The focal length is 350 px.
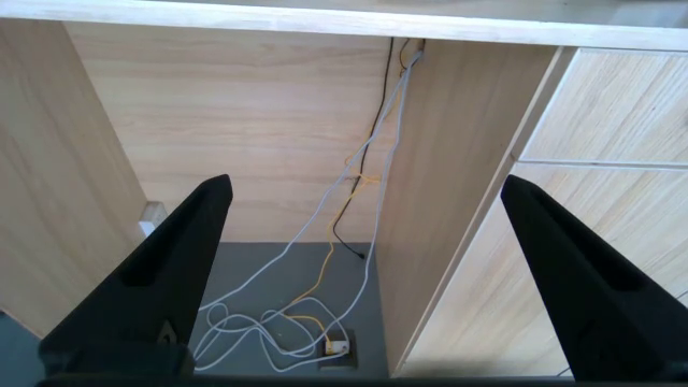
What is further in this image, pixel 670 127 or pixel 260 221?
pixel 260 221

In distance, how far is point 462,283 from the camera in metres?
0.59

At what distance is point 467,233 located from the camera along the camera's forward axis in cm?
51.4

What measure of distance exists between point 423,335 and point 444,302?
14.0cm

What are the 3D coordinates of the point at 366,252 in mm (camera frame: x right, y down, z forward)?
(66, 169, 1259)

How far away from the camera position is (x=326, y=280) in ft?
3.92

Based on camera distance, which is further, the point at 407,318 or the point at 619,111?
the point at 407,318

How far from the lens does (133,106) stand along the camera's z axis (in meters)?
0.88

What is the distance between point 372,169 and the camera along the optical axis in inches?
40.61

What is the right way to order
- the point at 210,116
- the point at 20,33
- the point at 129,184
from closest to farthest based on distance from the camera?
the point at 20,33 < the point at 210,116 < the point at 129,184

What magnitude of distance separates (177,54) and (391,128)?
523 millimetres

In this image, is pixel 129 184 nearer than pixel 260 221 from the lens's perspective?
Yes

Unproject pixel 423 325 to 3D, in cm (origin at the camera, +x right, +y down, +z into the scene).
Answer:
(15.1, 24.2, 72.5)

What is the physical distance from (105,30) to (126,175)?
0.37 metres

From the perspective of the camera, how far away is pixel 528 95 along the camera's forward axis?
36.6cm

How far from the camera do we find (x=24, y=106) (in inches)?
26.04

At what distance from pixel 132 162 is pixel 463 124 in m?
0.90

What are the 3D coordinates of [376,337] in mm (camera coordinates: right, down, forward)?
(89, 401, 1093)

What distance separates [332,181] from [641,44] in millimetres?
821

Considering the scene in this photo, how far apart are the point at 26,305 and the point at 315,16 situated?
31.44 inches

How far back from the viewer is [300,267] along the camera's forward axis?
1.22m

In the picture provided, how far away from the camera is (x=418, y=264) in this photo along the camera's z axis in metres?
0.74

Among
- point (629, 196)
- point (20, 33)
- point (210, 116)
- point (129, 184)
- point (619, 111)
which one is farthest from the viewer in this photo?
point (129, 184)
